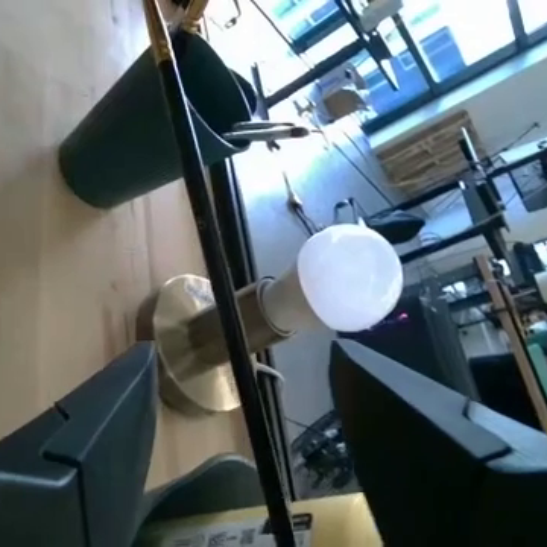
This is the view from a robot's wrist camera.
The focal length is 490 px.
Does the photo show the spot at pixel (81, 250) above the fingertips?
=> yes
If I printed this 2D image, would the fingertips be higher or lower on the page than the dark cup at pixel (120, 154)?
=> lower
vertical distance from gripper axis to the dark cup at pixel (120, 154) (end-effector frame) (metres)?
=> 0.020 metres up
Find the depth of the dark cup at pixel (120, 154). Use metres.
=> 0.286 metres
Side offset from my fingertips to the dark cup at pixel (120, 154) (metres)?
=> 0.061 metres to the left
